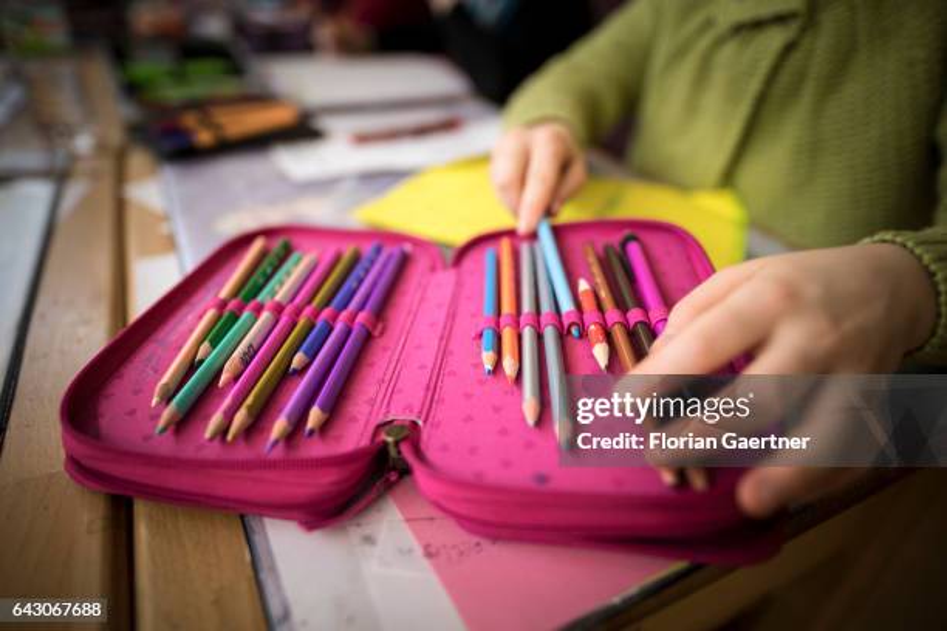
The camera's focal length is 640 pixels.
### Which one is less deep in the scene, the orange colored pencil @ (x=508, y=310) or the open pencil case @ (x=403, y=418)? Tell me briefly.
The open pencil case, it seems.

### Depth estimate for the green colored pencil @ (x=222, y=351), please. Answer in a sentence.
The depth is 11 inches.

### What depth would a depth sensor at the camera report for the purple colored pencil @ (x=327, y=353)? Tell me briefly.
About 12 inches from the camera.

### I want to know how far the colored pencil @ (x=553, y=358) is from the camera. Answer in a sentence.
The colored pencil @ (x=553, y=358) sits about 11 inches away.

